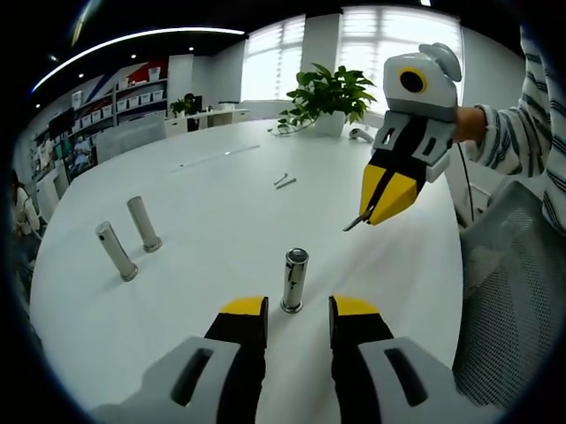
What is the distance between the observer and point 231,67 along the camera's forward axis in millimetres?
3123

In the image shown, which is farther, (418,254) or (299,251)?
(418,254)

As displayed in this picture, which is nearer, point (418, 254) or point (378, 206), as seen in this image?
point (378, 206)

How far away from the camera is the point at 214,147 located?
52.9 cm

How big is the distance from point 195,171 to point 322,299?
369mm

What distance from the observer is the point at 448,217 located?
29.2 cm

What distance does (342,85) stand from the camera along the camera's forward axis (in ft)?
2.211

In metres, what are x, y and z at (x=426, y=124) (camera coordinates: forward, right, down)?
(0.135, 0.130, -0.091)

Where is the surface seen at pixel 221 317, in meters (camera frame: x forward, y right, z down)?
(0.075, -0.036, 0.049)

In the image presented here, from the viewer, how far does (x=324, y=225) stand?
0.242 m

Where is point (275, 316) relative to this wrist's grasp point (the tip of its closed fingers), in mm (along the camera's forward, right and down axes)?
(20, -20, 23)

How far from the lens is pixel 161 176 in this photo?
346 millimetres

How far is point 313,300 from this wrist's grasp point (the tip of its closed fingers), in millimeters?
40

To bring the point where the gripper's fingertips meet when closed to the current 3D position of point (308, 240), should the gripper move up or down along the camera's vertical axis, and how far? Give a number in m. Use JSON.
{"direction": "up", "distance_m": 0.030}

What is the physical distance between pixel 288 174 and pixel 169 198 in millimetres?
236

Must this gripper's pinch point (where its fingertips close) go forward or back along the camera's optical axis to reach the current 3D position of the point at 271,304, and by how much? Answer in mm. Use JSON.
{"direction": "forward", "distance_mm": 30}

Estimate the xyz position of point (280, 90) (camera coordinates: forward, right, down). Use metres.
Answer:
(2.784, -0.264, -2.242)

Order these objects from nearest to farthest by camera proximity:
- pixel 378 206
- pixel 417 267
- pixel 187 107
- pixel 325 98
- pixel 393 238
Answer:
pixel 378 206
pixel 417 267
pixel 393 238
pixel 325 98
pixel 187 107

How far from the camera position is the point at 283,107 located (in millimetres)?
2878

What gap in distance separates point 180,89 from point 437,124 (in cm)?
519.3

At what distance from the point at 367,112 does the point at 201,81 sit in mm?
4287

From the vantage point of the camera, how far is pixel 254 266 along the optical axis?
178 mm

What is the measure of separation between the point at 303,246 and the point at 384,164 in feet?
0.397

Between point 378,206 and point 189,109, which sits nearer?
point 378,206

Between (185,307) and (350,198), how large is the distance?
0.941 ft

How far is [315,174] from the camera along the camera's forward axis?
0.385m

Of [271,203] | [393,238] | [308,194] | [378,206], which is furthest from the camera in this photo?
[308,194]
